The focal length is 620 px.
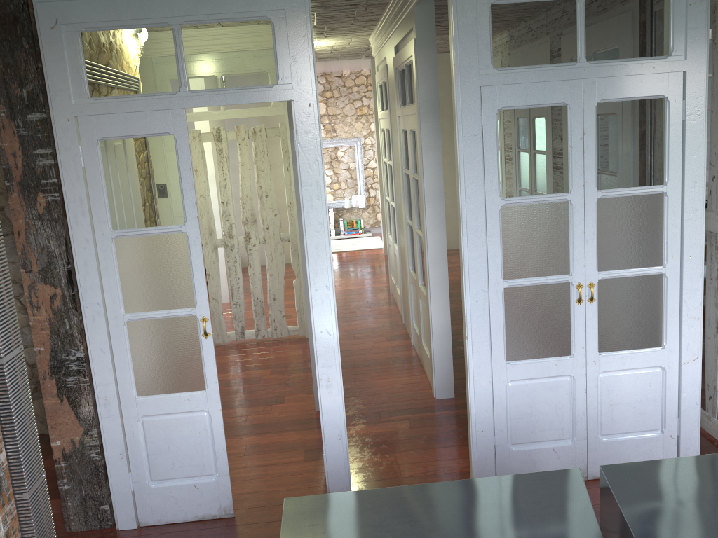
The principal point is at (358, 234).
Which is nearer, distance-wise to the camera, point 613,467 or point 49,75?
point 613,467

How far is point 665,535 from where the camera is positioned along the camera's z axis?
2.01 meters

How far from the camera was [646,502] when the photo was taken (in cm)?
218

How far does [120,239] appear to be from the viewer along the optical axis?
3087mm

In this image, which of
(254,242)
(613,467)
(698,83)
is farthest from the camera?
(254,242)

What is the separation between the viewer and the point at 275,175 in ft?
30.8

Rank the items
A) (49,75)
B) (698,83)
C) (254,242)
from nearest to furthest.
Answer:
(49,75)
(698,83)
(254,242)

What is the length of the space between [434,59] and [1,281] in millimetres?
3166

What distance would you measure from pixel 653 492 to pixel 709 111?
509cm

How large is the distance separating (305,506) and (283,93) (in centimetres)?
183

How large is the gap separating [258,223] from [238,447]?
5683 mm

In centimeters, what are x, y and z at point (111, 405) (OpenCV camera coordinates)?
(-127, 88, 320)

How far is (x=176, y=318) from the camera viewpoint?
3.17 metres

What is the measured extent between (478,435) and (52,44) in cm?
290

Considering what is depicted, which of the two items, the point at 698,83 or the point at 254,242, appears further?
the point at 254,242

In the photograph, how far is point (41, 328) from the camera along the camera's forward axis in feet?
10.3

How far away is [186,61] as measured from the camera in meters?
2.96

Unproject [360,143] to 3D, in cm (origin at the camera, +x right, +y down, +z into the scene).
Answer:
(2, -167, 1136)

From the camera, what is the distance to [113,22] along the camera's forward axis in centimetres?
290

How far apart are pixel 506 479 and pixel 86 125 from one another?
245 centimetres

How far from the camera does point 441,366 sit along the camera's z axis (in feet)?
14.9

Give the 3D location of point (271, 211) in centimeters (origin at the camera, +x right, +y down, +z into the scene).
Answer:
(-84, -22, 596)

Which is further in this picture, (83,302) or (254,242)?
(254,242)
